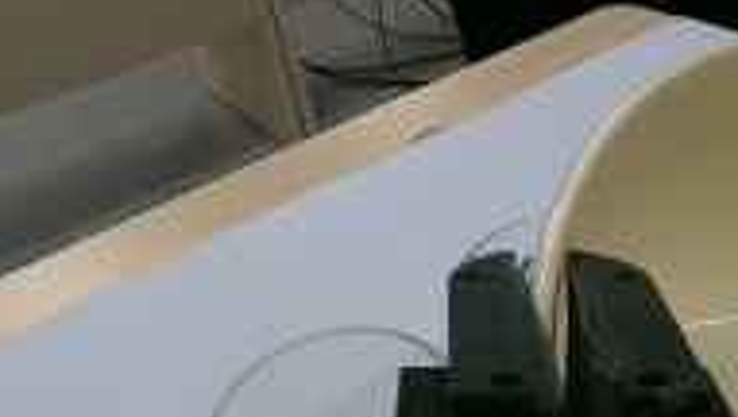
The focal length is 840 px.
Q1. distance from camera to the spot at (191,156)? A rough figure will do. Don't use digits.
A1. Two hundred eleven centimetres

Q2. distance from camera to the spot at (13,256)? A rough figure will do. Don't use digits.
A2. One hundred eighty-seven centimetres

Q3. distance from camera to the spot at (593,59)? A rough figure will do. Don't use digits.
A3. Fifty-eight centimetres

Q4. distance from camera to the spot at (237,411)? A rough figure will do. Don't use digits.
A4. Twenty-five centimetres

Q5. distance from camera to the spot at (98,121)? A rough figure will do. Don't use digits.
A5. Two hundred thirty-eight centimetres

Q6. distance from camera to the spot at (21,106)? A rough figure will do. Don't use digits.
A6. One hundred sixty-four centimetres

